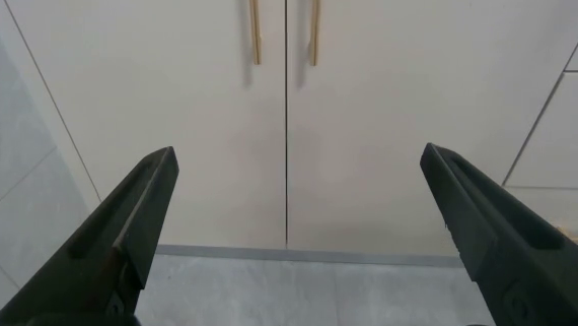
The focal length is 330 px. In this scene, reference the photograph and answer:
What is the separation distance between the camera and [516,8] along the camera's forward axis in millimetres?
440

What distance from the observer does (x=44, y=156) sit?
22.33 inches

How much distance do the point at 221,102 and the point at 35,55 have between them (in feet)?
0.965

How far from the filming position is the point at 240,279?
0.798m

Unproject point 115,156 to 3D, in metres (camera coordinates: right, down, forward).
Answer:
(-0.328, -0.011, 0.603)

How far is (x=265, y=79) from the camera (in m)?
0.508

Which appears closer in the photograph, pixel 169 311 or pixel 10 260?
pixel 10 260

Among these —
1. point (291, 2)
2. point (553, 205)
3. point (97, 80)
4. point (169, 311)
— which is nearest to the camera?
point (291, 2)

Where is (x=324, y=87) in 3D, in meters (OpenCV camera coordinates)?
(0.054, -0.115, 0.514)

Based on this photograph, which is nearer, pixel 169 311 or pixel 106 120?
pixel 106 120

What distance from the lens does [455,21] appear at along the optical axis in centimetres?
45.1

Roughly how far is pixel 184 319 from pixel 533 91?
789mm

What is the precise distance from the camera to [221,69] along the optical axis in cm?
49.9

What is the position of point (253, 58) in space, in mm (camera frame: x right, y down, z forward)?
(-55, -154, 487)

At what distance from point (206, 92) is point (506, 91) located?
1.512ft

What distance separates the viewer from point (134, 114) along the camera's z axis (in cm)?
54.9

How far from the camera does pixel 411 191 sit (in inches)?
24.91

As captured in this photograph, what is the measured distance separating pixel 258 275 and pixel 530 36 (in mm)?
698

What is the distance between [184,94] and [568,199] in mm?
727

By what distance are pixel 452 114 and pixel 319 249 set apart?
1.295ft

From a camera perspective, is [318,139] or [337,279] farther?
[337,279]

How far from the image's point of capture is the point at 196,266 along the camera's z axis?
0.823 metres

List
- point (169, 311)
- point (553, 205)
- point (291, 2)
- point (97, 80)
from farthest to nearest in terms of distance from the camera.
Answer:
point (169, 311) → point (553, 205) → point (97, 80) → point (291, 2)
